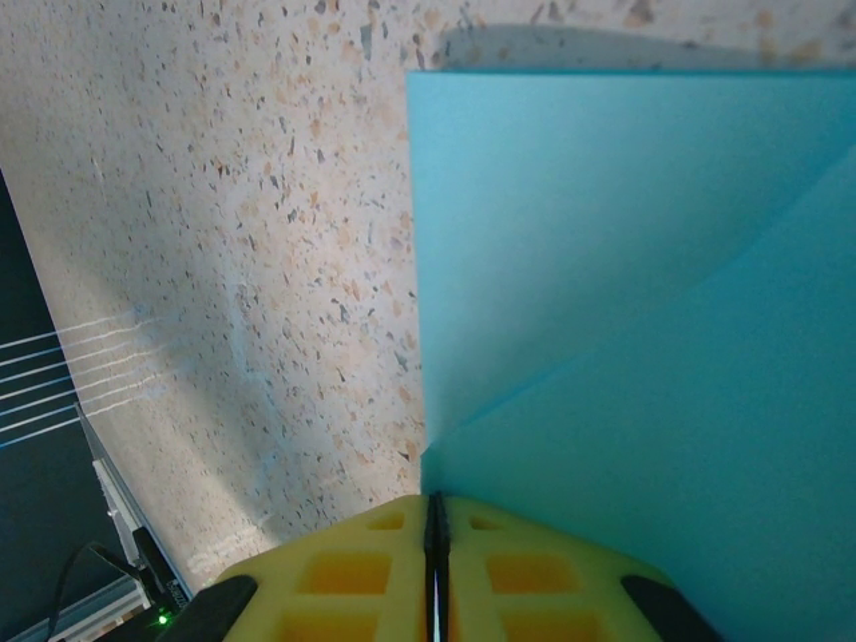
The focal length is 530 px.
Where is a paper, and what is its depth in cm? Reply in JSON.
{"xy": [634, 240], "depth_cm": 5.3}
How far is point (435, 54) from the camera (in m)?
0.066
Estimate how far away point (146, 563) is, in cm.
44.3
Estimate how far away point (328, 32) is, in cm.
8.0
